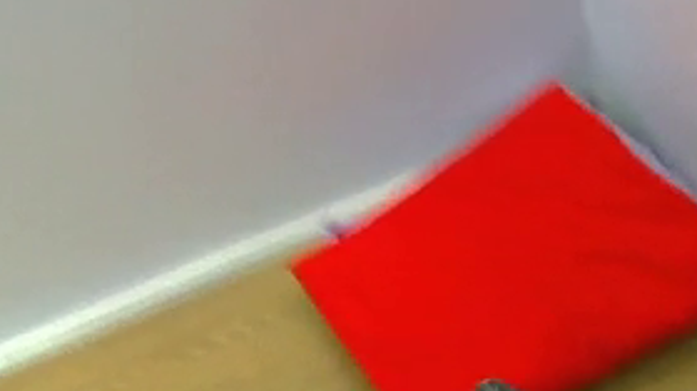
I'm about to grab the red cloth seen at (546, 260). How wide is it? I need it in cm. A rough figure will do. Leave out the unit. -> 22
